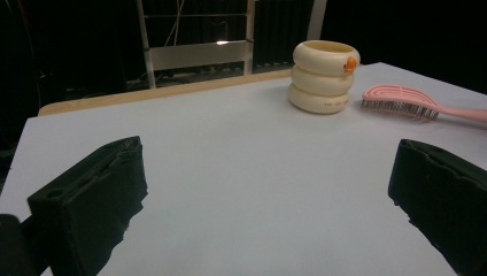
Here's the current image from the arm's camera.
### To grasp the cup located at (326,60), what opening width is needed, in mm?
About 98 millimeters across.

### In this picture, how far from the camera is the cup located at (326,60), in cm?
Depth: 36.3 centimeters.

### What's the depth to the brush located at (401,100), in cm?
It's about 39.9 centimeters away.

